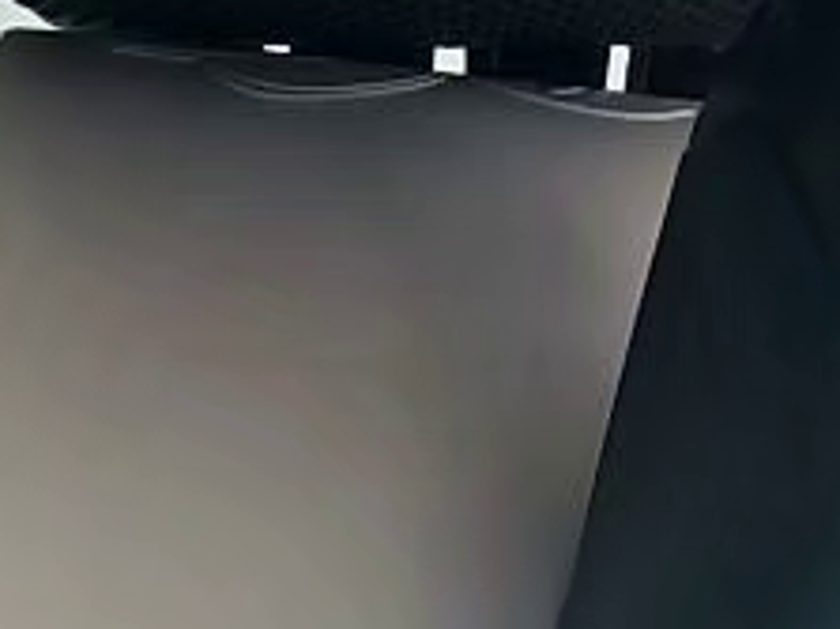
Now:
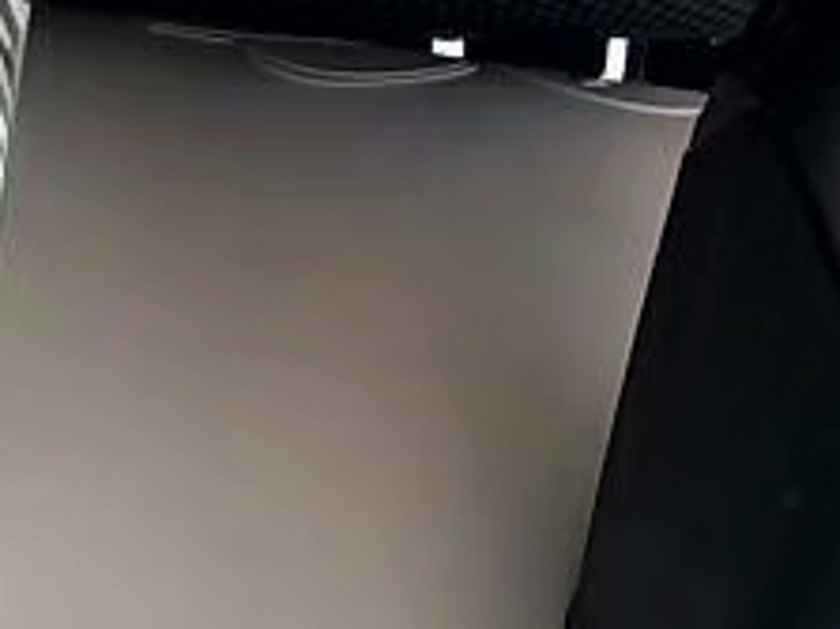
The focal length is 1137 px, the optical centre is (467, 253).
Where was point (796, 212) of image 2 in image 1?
on the gripper
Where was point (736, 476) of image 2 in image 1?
on the gripper
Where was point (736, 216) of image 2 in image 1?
on the gripper
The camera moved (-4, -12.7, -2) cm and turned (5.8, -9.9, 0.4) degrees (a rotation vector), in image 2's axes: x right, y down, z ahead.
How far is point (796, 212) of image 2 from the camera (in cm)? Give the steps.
Same point in image 1: it moves with the camera, so can't triangulate
Depth by eye ≈ 6.1 cm
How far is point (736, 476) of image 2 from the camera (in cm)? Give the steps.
Same point in image 1: it moves with the camera, so can't triangulate
Depth by eye ≈ 6.8 cm
